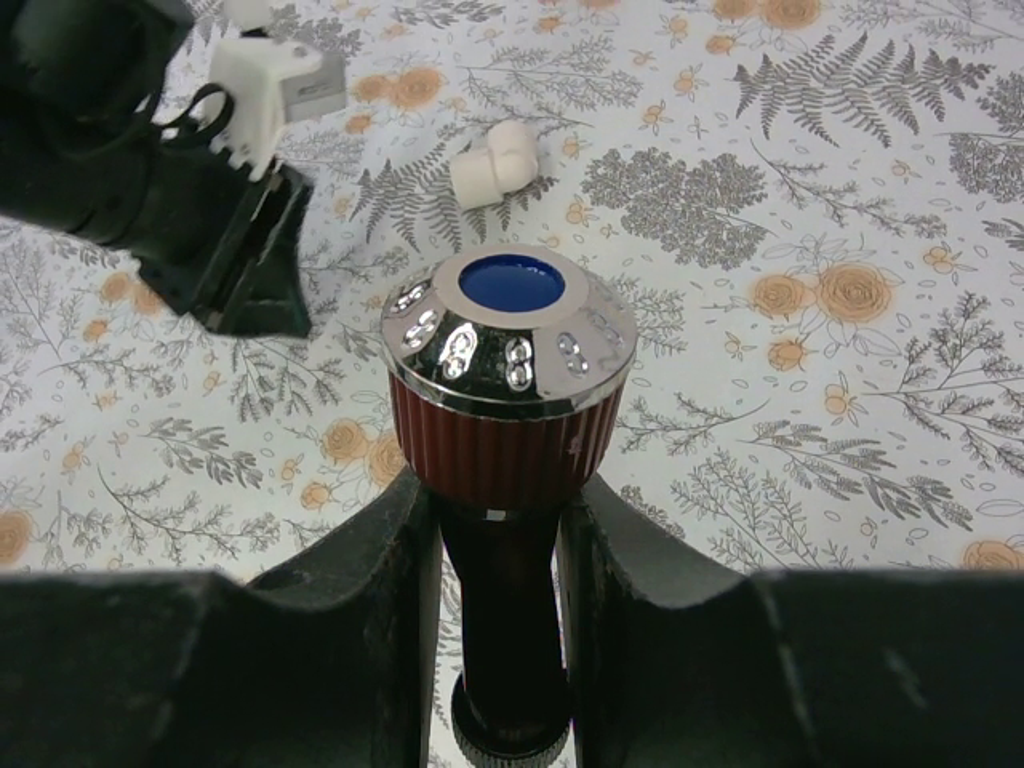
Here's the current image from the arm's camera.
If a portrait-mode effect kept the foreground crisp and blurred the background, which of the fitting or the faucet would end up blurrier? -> The fitting.
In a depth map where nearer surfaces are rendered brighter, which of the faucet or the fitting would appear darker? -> The fitting.
